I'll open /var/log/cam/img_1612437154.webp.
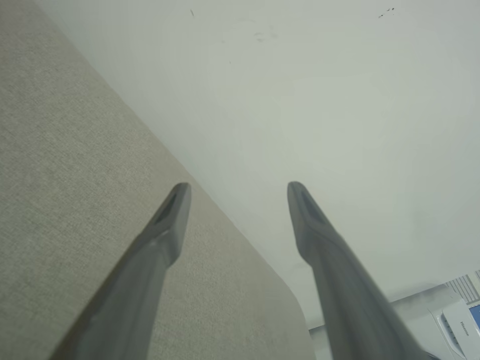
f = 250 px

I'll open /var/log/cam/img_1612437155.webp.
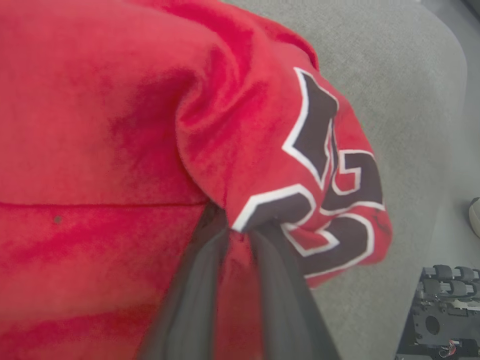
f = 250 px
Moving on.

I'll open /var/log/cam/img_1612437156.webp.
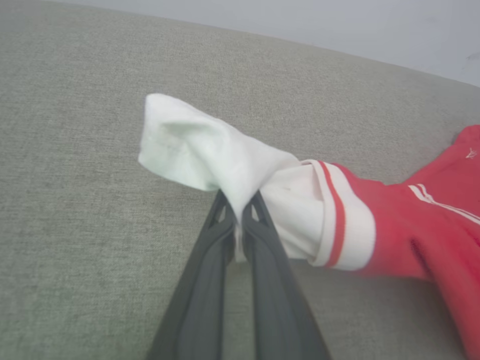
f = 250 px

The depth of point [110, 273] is 13.2 cm.
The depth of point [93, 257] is 13.4 cm.
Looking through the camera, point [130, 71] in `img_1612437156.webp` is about 22.9 cm away.
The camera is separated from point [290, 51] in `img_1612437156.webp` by 34.0 cm.
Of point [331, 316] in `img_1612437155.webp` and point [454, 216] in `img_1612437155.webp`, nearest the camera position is point [331, 316] in `img_1612437155.webp`.
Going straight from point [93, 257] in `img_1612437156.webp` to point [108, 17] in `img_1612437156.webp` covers 32.2 cm.
